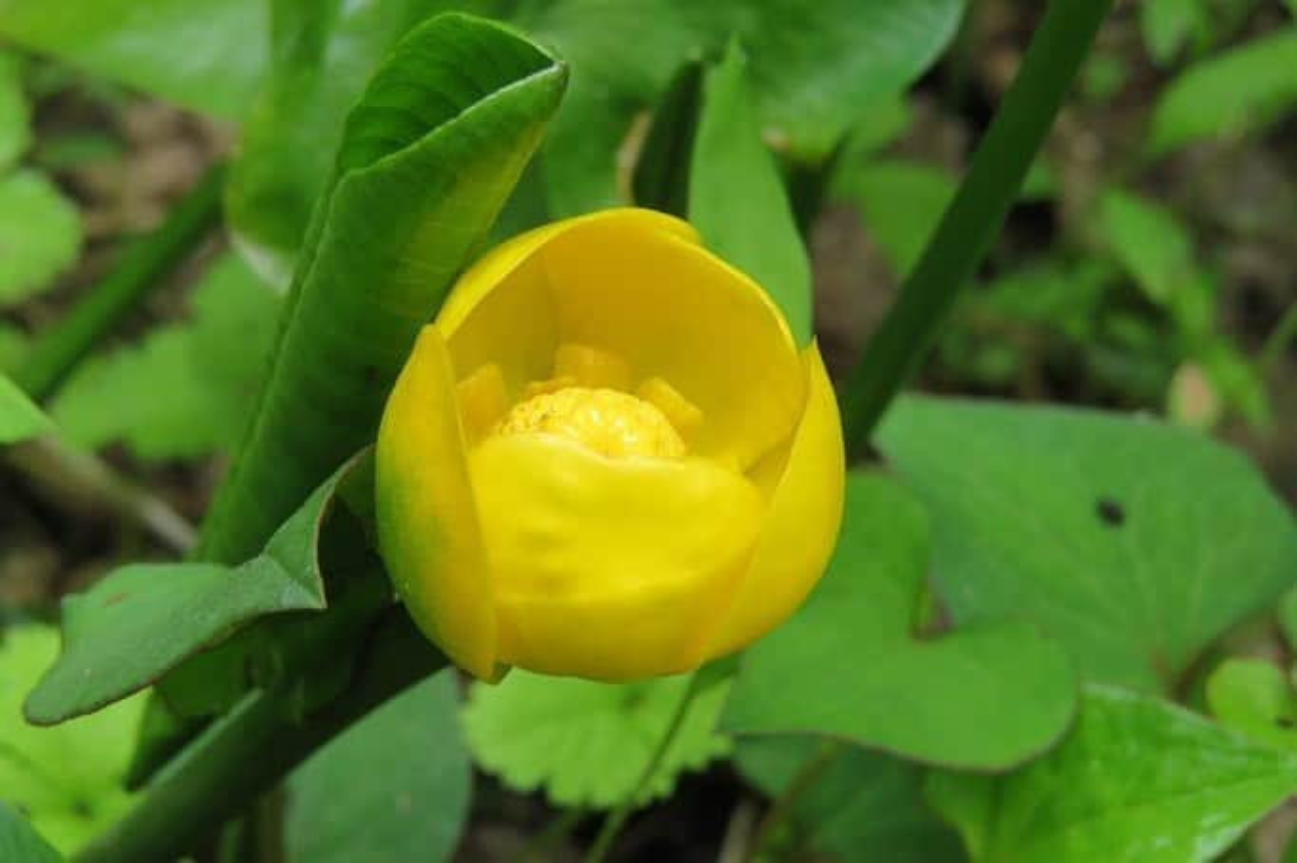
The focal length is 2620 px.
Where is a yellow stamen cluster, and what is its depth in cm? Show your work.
Pixel: (582, 405)
Edges: (459, 392), (700, 419)
Apparent span = √((700 − 459)² + (419 − 392)²) = 243 px
Real span ≈ 1.5 cm
Depth = focal length × real span / apparent span = 2620 × 1.5 / 243 = 16.2 cm
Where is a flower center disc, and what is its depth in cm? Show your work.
Pixel: (598, 422)
Edges: (510, 409), (679, 436)
Apparent span = √((679 − 510)² + (436 − 409)²) = 171 px
Real span ≈ 1.0 cm
Depth = focal length × real span / apparent span = 2620 × 1.0 / 171 = 15.3 cm
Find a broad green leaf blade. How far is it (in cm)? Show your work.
Pixel: (385, 255)
Edges: (229, 559), (503, 27)
Apparent span = √((503 − 229)² + (559 − 27)²) = 598 px
Real span ≈ 3.6 cm
Depth = focal length × real span / apparent span = 2620 × 3.6 / 598 = 15.8 cm
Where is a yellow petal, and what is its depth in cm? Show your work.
Pixel: (636, 324)
Edges: (472, 270), (803, 381)
Apparent span = √((803 − 472)² + (381 − 270)²) = 349 px
Real span ≈ 2.2 cm
Depth = focal length × real span / apparent span = 2620 × 2.2 / 349 = 16.5 cm
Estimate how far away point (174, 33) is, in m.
0.239
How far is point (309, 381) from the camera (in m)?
0.164
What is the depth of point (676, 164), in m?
0.202
